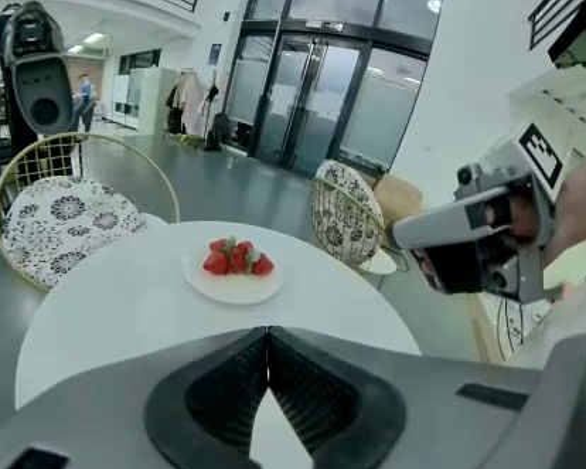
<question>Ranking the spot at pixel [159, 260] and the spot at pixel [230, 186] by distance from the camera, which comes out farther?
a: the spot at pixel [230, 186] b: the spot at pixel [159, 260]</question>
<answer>a</answer>
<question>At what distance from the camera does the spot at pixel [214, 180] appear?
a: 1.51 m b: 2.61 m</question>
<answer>b</answer>
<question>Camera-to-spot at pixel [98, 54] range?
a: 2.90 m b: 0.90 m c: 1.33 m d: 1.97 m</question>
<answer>a</answer>
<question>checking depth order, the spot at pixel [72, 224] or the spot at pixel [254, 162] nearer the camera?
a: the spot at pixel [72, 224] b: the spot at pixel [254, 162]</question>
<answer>a</answer>
